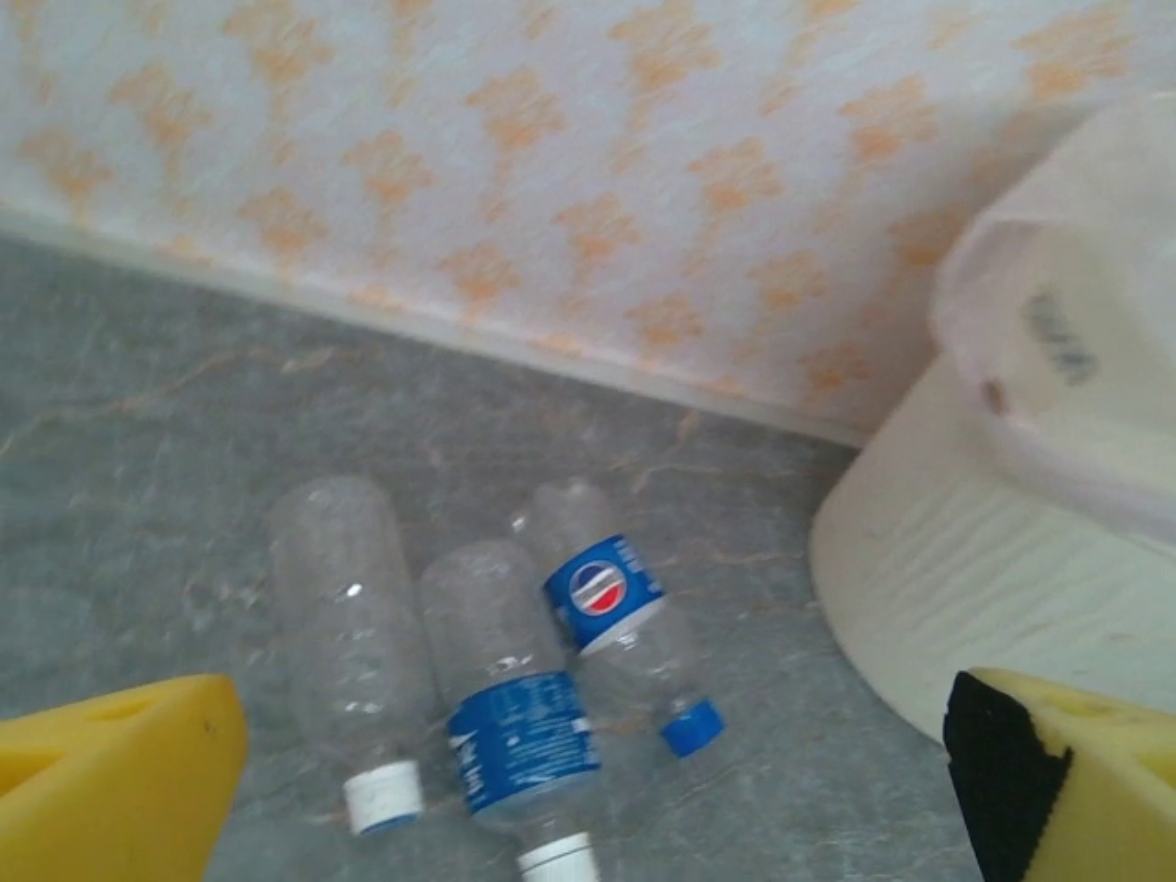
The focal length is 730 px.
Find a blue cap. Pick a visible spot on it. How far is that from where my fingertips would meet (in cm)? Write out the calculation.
Where the fingertips would meet: at (588, 710), depth ~ 9.4 cm
Blue cap: at (693, 730), depth ~ 35.9 cm
Forward = object depth - fingertip depth = 35.9 - 9.4 = 26.5 cm
Right of the fingertips ~ 5.6 cm
Down from the fingertips ~ 10.9 cm
Total distance = sqrt(forward**2 + right**2 + down**2) = sqrt(26.5**2 + 5.6**2 + 10.9**2) = 29.2 cm
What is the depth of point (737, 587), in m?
0.47
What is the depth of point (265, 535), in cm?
39.9
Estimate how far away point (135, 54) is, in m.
0.42
